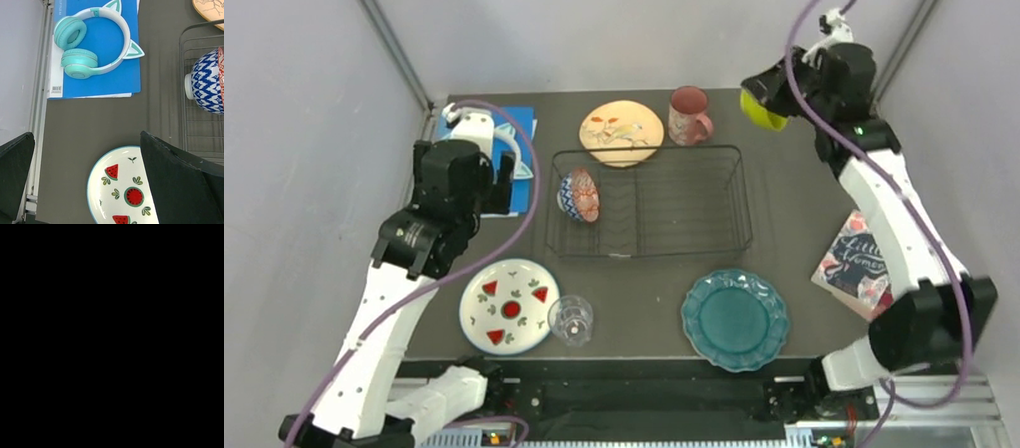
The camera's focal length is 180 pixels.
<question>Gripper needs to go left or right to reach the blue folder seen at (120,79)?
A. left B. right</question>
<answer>B. right</answer>
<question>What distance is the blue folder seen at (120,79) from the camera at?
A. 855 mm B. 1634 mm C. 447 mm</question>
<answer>C. 447 mm</answer>
